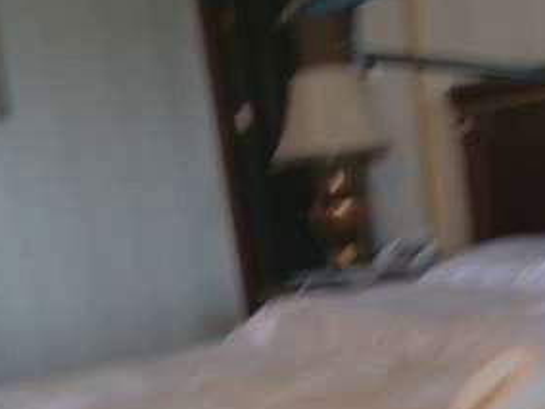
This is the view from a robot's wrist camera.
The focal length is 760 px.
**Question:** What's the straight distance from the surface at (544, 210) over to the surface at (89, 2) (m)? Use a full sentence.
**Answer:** Going straight from the surface at (544, 210) to the surface at (89, 2) covers 2.44 m.

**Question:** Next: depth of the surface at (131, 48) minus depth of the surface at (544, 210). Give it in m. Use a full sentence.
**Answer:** From the viewpoint, the surface at (131, 48) is farther than the surface at (544, 210) by approximately 1.62 m.

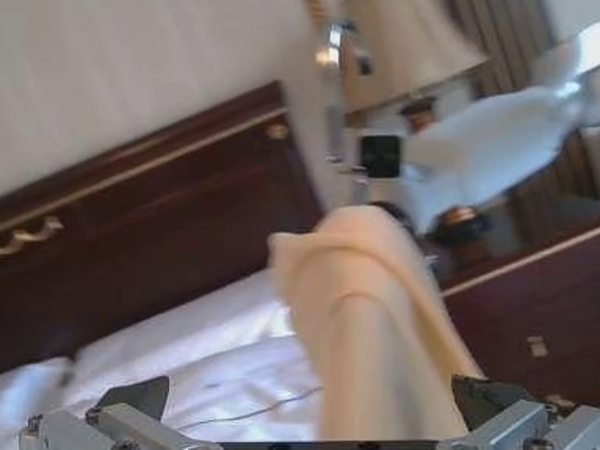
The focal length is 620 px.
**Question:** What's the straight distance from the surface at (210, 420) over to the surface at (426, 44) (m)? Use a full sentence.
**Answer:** Going straight from the surface at (210, 420) to the surface at (426, 44) covers 1.11 m.

